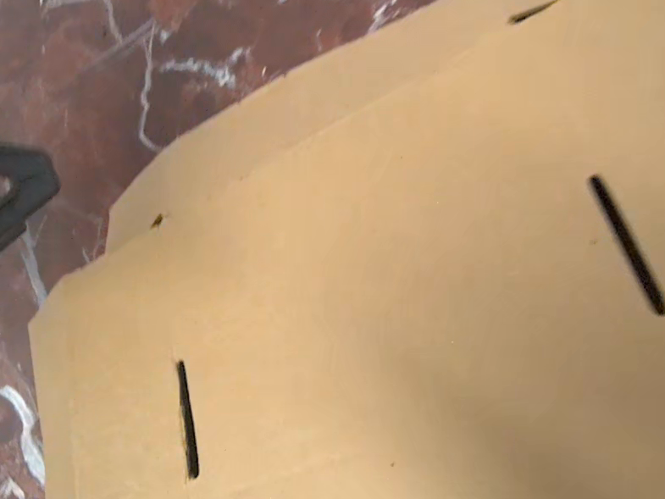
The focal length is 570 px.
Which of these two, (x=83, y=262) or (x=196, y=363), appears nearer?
(x=196, y=363)

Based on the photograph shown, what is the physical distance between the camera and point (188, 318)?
23.0cm

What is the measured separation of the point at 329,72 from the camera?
0.801 feet

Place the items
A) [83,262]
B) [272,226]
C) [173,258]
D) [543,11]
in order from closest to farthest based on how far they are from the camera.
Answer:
[543,11] < [272,226] < [173,258] < [83,262]

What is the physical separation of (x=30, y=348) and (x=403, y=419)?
0.666 feet

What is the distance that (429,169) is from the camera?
7.69 inches

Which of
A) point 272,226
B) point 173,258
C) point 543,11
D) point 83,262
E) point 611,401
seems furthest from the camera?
point 83,262

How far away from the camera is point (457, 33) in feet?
0.733

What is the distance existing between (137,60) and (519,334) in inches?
9.64

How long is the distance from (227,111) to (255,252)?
7.9 cm

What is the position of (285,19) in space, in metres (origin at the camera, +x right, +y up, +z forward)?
(-0.024, 0.100, 0.270)

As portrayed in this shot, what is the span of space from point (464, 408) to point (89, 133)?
246 mm

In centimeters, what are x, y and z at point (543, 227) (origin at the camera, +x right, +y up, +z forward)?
(6.2, 0.6, 17.7)

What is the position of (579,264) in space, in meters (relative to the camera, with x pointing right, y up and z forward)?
(0.070, -0.004, 0.170)

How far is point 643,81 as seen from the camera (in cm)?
17.6

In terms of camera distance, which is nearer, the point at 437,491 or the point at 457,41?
the point at 437,491

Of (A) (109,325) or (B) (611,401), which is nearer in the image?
(B) (611,401)

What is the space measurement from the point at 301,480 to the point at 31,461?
0.494ft

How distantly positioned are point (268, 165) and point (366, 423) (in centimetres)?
10.3

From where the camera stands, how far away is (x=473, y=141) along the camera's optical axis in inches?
7.53

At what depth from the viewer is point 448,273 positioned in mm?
185

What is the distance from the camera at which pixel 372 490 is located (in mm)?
178

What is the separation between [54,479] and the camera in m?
0.244
